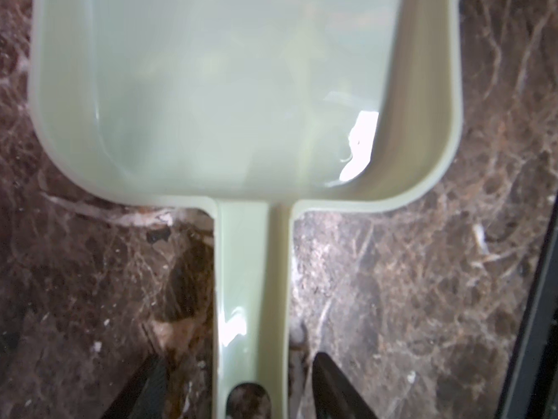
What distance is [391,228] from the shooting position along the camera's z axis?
4.43 inches

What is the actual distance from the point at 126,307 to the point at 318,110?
0.095m

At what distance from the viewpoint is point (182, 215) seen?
0.095 metres

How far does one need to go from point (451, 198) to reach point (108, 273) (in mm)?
128

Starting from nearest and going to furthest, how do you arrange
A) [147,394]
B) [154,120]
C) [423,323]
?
[147,394] → [154,120] → [423,323]

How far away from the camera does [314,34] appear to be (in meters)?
0.105

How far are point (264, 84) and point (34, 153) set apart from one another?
82 mm

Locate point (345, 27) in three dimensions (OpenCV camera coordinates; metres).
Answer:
(0.023, -0.062, 0.107)

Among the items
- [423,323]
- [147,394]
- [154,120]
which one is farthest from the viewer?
[423,323]

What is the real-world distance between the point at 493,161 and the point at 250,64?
0.323ft

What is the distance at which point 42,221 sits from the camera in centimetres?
8.5

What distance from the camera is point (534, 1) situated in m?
0.124

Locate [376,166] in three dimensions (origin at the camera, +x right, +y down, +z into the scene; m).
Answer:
(0.035, -0.015, 0.110)

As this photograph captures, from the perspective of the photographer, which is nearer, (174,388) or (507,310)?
(174,388)

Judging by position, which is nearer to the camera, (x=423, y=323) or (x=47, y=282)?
(x=47, y=282)

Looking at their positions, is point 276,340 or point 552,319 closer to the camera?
point 276,340

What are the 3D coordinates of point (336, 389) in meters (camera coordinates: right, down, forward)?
(0.015, 0.045, 0.079)

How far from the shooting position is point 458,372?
0.392 ft

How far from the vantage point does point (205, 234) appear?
0.097m

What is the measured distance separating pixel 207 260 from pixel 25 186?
66mm

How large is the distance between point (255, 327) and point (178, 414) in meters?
0.048

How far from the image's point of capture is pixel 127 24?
0.296 feet

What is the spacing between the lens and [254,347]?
82 millimetres
